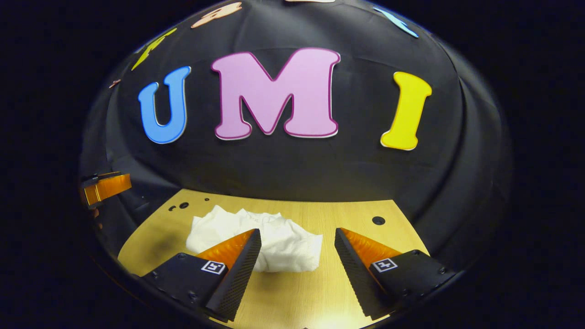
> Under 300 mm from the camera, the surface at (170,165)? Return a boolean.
false
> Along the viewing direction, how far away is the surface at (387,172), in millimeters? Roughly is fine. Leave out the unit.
479
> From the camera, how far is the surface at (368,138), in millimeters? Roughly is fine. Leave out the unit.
406
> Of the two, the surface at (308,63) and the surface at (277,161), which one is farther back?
surface at (277,161)
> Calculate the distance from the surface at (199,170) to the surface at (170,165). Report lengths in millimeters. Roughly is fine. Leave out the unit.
183
